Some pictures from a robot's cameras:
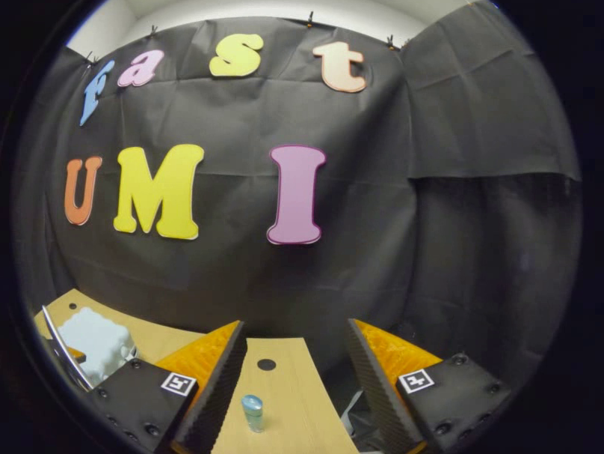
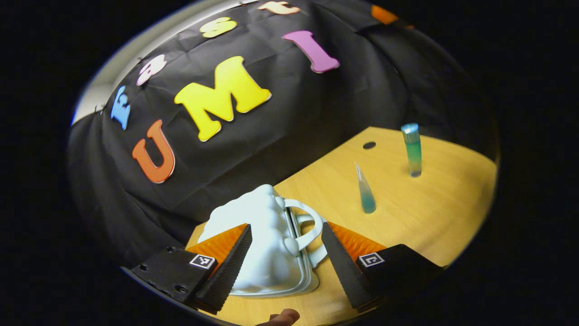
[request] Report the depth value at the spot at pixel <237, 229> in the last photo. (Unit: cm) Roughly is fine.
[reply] 12 centimeters.
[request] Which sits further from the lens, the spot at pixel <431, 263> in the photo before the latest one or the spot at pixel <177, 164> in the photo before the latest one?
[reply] The spot at pixel <431, 263> in the photo before the latest one.
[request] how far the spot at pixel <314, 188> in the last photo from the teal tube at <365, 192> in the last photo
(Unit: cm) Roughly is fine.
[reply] 23 centimeters.
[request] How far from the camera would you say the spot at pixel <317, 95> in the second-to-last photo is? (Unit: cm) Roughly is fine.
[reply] 70 centimeters.
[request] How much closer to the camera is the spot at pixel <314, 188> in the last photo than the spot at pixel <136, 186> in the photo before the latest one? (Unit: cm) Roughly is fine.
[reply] 18 centimeters.
